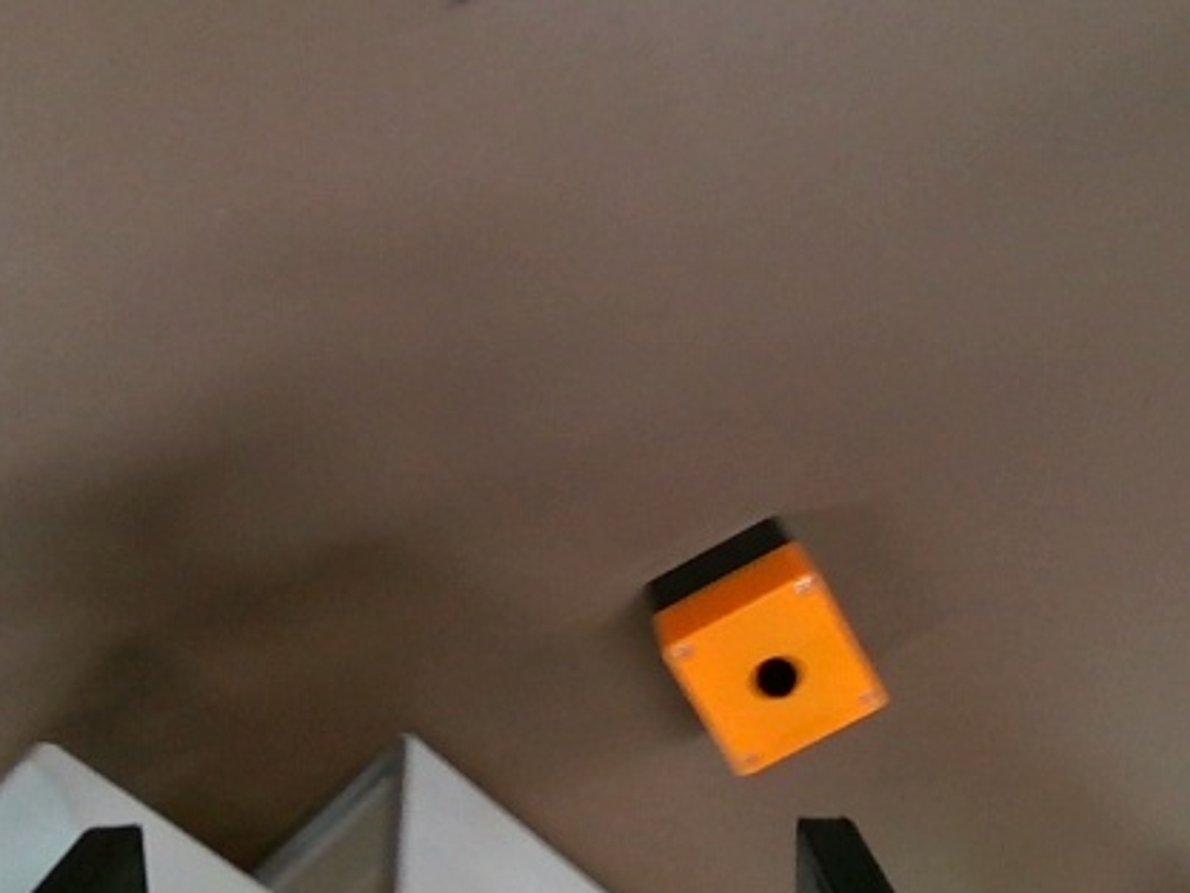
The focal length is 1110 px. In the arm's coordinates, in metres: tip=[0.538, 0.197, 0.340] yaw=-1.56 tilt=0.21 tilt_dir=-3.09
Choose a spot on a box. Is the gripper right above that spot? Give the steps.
Box: at (769, 669)
Going straight down, the gripper lands at: (506, 325)
Gap right in the picture ≈ 0.115 m
Gap up in the picture ≈ -0.147 m
Picture right, in the arm's axes = (cos(yaw), sin(yaw)) = (cos(-1.56), sin(-1.56)) = (0.011, -1.000)
Picture up, in the arm's axes = (-sin(yaw), cos(yaw)) = (1.000, 0.011)
Move = gap right · picture right + gap up · picture up = 0.115 · (0.011, -1.000) + (-0.147) · (1.000, 0.011) = (-0.146, -0.117) m
Goal = tip + move = (0.538, 0.197) + (-0.146, -0.117) = (0.392, 0.080) m
Distance to move = √((-0.146)² + (-0.117)²) = 0.187 m
Lined up (within 0.02 m)? 0.187 ≥ 0.02, so no
